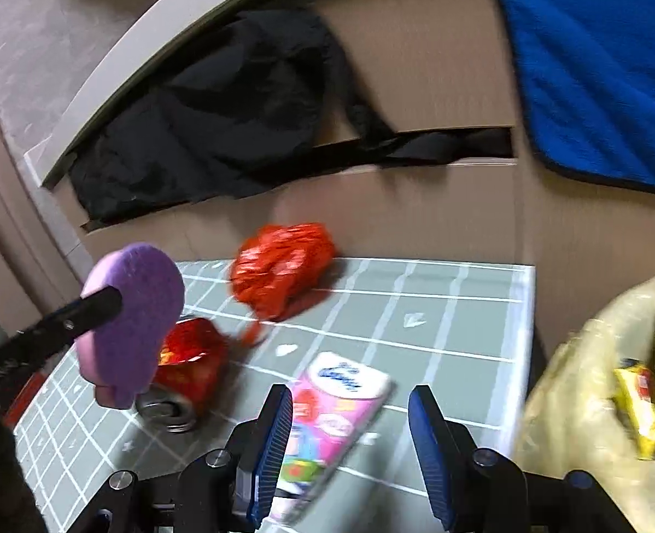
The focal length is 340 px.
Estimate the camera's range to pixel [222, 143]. 12.5 in
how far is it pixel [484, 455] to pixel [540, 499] 0.8 in
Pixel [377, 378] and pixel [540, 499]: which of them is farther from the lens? pixel [377, 378]
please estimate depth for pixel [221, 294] 14.9 in
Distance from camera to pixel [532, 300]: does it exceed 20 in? no
